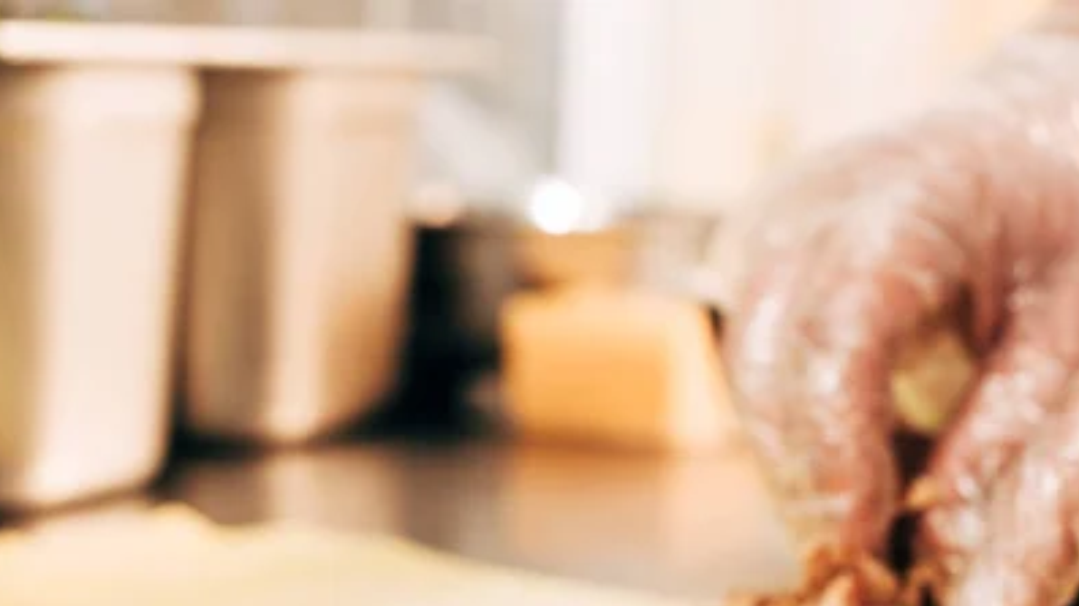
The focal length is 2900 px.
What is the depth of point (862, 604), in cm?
74.2
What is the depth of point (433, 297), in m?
1.276
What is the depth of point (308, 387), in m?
1.142
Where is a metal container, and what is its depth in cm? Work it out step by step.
Position in the image: (28, 275)
Edge pixels: (12, 504), (44, 69)
Span in the image = sqrt((44 - 12)^2 + (504 - 69)^2) = 436 px
Real span: about 14.0 cm
Depth = focal length * real span / span in the image = 2900 * 14.0 / 436 = 93.1 cm
